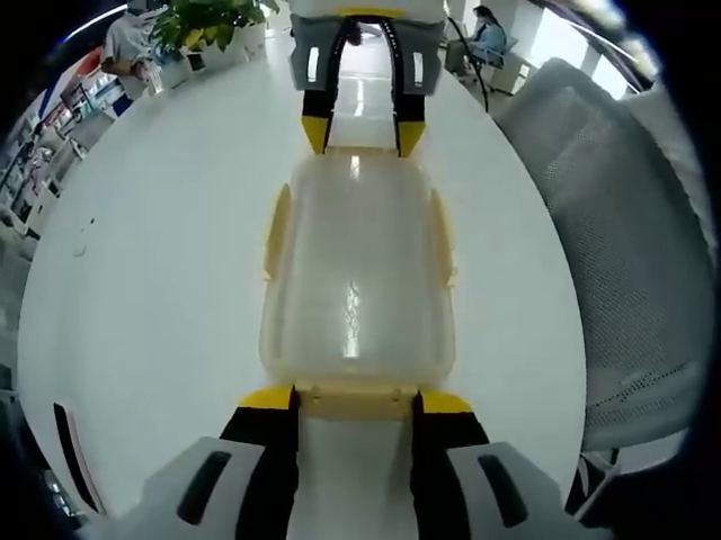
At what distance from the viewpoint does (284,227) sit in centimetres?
16.0

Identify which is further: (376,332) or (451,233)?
(451,233)

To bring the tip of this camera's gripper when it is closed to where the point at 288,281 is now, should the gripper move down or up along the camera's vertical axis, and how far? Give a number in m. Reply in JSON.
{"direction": "up", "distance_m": 0.048}

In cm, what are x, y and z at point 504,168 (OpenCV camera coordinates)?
(15.8, -11.9, 20.3)

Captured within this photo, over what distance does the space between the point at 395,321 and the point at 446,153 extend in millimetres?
176

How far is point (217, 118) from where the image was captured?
0.238 meters

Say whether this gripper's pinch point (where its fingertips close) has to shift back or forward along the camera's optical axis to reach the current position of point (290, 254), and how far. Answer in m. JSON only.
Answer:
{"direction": "forward", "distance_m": 0.028}

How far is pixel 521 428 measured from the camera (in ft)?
0.358

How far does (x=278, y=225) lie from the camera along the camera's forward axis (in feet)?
0.511

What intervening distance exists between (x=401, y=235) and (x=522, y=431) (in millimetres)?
165

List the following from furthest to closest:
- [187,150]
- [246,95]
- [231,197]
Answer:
[246,95]
[187,150]
[231,197]

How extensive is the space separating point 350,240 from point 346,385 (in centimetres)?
9.1

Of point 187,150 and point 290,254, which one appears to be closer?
point 290,254

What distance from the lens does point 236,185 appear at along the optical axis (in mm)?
179

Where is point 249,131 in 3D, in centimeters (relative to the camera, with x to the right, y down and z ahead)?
(-12.5, -16.9, 21.6)

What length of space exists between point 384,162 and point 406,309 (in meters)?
0.129

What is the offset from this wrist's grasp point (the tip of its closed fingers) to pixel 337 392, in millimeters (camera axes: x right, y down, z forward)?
(-7, 4, -19)

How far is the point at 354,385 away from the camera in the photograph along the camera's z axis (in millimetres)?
109

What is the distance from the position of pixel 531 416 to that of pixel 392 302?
13.3 cm

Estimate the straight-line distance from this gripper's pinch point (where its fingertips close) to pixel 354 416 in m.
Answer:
0.027

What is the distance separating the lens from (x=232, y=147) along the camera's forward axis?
0.665ft

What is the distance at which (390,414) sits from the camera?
111 mm

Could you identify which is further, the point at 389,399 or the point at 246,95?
the point at 246,95

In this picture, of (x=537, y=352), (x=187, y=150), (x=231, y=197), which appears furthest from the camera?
(x=187, y=150)

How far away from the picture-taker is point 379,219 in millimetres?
164

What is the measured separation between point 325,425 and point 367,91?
371mm

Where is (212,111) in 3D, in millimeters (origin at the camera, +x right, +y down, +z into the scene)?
(-227, -259, 251)
